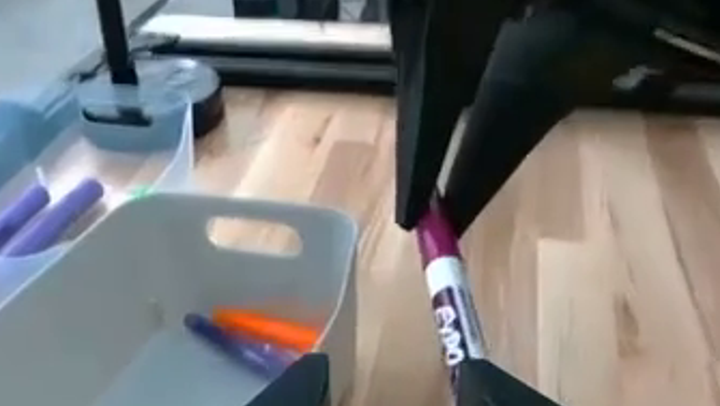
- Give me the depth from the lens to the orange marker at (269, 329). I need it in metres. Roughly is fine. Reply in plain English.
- Relative to the camera, the orange marker at (269, 329) sits at a depth of 0.38 m.
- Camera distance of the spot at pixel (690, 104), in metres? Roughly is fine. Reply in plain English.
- Along the camera's viewing axis, the spot at pixel (690, 104) is 0.62 m out.
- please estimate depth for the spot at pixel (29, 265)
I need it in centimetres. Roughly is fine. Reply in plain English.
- The z-distance from the camera to the spot at pixel (29, 265) is 33 cm.
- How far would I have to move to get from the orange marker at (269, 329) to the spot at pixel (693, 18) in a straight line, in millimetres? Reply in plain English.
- Measured point to point, the orange marker at (269, 329) and the spot at pixel (693, 18) are 259 mm apart.
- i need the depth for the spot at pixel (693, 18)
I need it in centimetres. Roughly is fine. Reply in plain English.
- Looking through the camera, the spot at pixel (693, 18) is about 20 cm away.
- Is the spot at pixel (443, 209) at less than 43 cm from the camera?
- Yes
